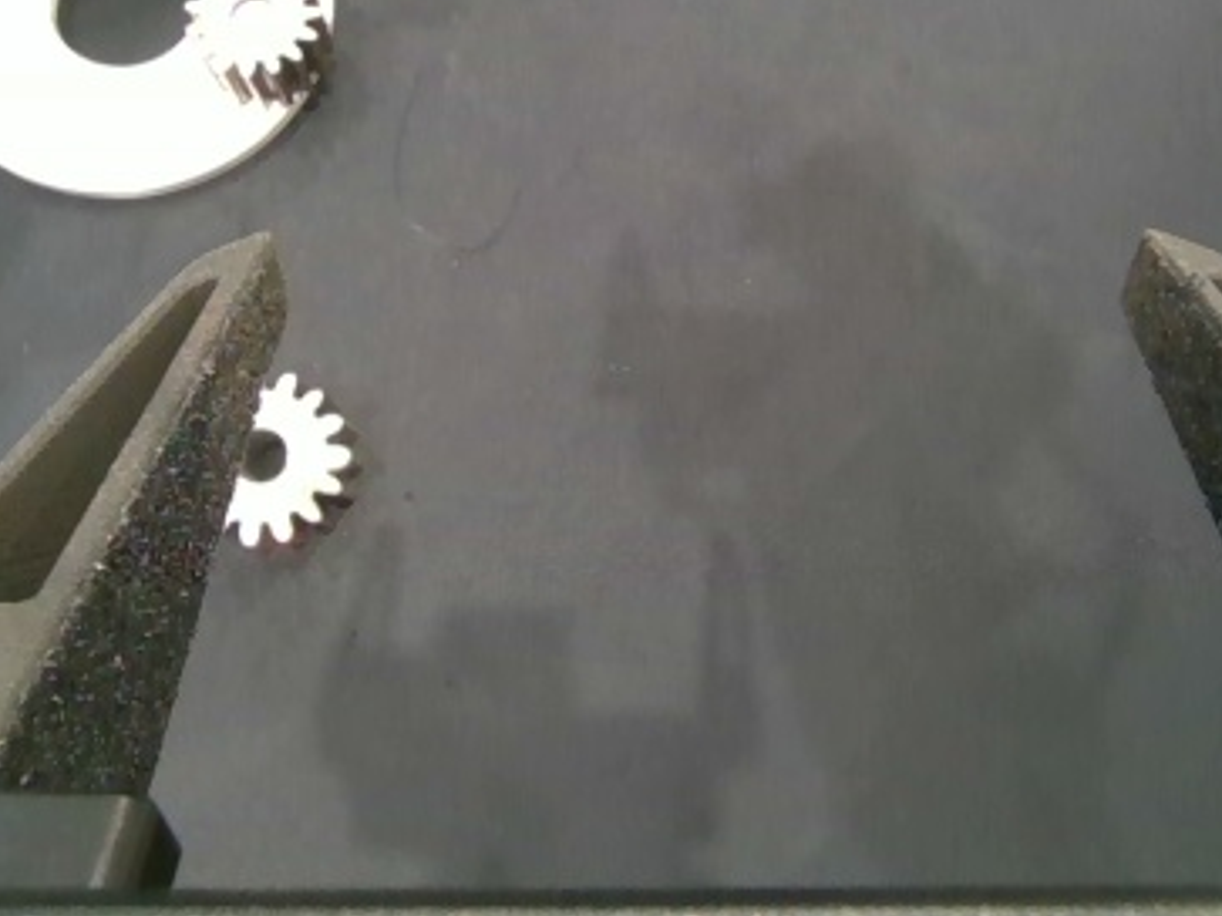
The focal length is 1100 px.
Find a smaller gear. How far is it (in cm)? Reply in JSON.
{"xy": [264, 31], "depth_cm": 34.7}
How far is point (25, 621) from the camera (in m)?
0.075
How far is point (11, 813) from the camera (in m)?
0.062
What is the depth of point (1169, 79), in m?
0.403
